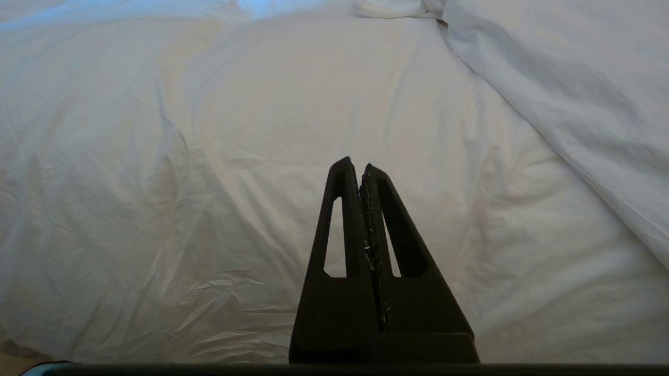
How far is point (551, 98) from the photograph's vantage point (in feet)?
1.005

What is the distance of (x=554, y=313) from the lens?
0.312 meters

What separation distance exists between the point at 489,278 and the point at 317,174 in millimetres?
190

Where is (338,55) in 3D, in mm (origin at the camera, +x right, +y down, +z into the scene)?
(4, -158, 395)

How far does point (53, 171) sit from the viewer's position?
13.97 inches

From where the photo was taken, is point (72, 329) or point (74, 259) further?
point (72, 329)

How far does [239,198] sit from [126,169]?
0.419 ft

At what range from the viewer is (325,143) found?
0.332 m

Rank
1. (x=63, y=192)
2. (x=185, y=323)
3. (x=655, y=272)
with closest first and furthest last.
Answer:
(x=655, y=272), (x=63, y=192), (x=185, y=323)

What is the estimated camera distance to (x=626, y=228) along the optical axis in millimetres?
288

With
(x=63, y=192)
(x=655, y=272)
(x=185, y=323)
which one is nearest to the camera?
(x=655, y=272)

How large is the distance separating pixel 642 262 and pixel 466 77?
233mm

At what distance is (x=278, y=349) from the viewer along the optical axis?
0.430 metres

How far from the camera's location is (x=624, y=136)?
275 mm

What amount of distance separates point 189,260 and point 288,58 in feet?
0.837

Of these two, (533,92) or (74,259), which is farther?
(74,259)

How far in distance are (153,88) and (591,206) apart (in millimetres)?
453

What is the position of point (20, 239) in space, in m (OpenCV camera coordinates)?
(-0.349, 0.055, 0.371)

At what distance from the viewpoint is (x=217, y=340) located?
1.397 feet

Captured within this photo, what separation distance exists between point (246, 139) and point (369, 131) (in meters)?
0.123

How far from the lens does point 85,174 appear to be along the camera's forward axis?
0.352 meters

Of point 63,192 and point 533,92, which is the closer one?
point 533,92

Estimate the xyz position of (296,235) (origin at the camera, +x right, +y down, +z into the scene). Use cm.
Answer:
(-3.7, 4.3, 32.0)
